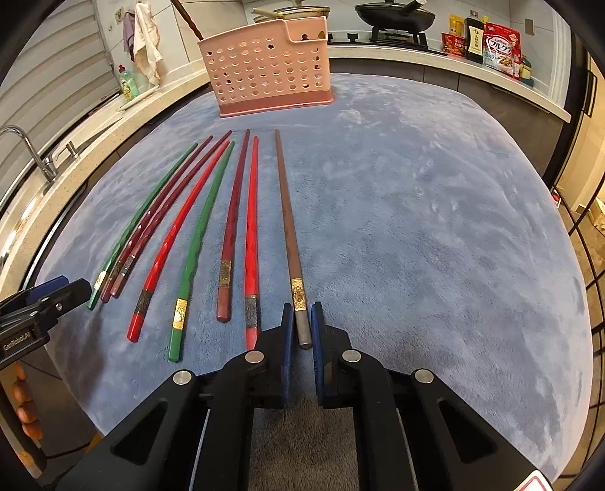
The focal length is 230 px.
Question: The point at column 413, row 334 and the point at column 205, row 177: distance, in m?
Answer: 0.222 metres.

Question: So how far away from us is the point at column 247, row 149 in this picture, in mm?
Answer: 237 millimetres.

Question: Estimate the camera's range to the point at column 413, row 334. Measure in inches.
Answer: 4.3 inches.

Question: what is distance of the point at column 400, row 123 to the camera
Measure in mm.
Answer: 239 millimetres.

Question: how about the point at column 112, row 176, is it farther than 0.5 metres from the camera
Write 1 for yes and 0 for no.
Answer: 0

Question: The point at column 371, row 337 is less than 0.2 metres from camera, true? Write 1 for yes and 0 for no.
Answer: 1

